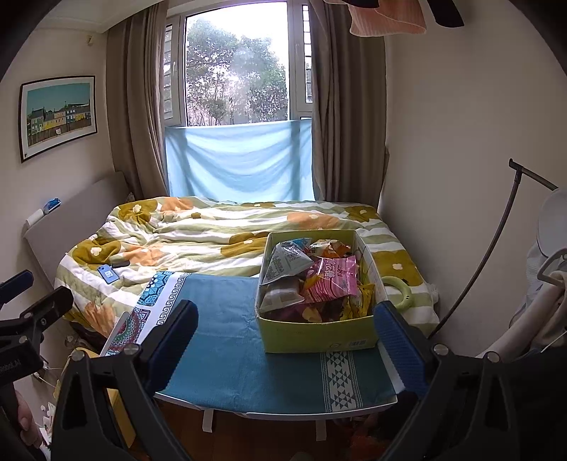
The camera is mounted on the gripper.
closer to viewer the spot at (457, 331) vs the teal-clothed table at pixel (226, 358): The teal-clothed table at pixel (226, 358)
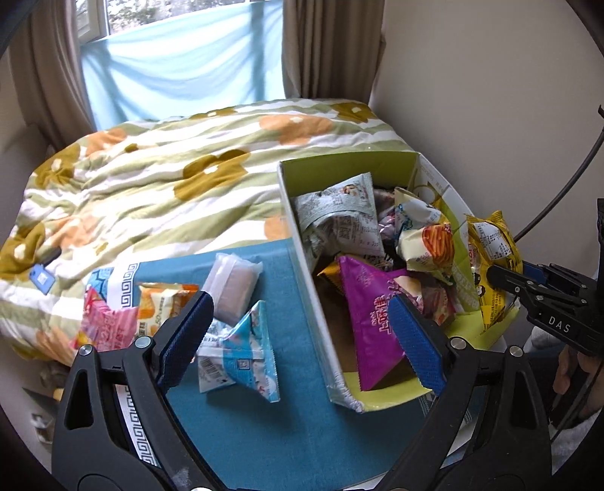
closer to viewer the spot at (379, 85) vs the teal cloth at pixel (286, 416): The teal cloth at pixel (286, 416)
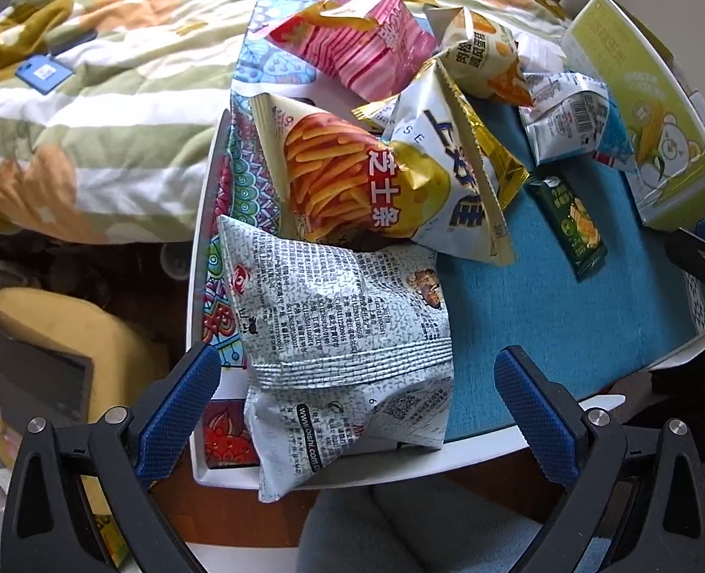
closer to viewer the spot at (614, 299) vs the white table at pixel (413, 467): The white table at pixel (413, 467)
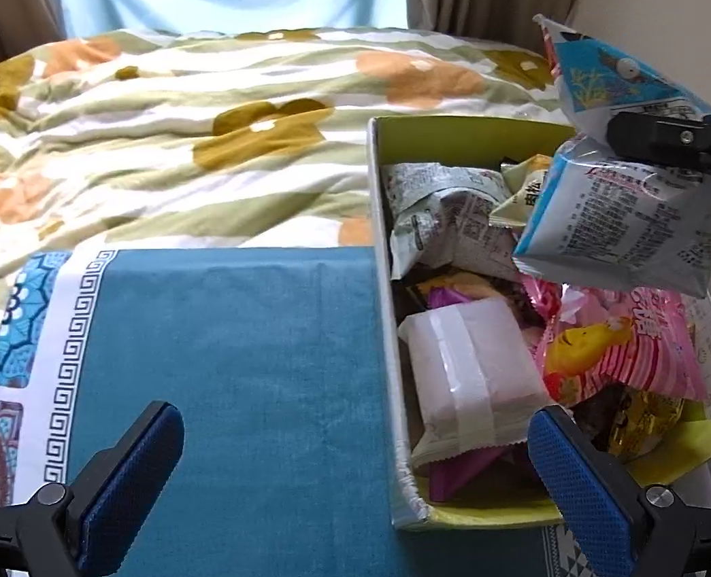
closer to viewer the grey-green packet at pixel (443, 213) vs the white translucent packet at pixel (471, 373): The white translucent packet
